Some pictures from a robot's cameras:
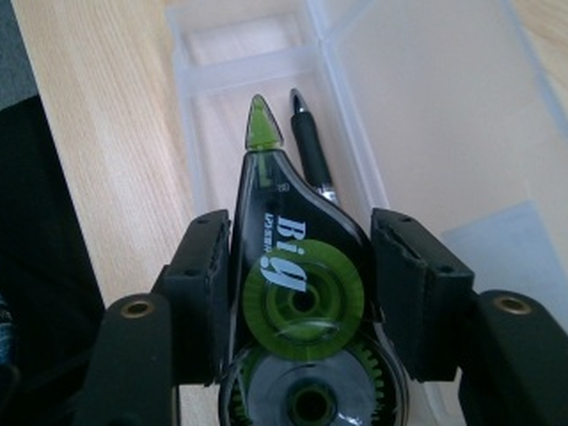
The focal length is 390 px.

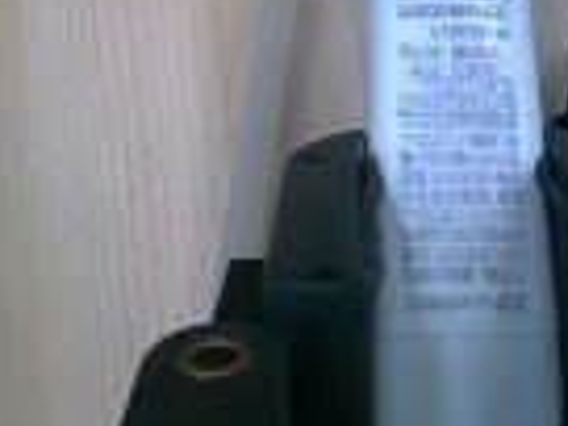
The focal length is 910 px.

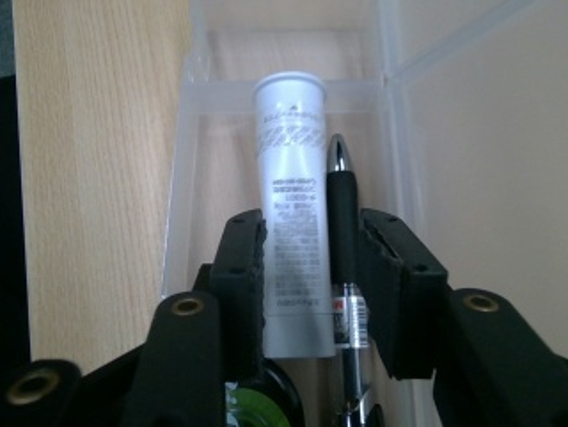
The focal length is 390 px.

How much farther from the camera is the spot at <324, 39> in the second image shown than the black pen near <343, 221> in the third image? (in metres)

0.062 metres.

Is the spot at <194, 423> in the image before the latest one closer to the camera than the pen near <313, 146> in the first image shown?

Yes.

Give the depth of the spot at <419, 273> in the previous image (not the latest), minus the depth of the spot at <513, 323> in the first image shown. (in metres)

0.026 metres.

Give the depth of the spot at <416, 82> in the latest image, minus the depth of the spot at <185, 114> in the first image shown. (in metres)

-0.041 metres.

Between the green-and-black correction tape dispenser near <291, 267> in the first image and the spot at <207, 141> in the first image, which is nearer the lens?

The green-and-black correction tape dispenser near <291, 267> in the first image.

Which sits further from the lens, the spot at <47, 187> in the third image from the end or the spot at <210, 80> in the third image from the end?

The spot at <47, 187> in the third image from the end.

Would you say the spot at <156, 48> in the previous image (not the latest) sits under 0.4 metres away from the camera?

Yes.

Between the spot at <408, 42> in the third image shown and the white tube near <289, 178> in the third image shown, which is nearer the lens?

The white tube near <289, 178> in the third image shown.

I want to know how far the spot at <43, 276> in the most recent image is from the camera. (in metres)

Approx. 0.136 metres.

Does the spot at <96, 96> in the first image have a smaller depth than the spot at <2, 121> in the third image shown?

Yes.

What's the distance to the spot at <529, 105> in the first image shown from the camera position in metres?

Approx. 0.196 metres.

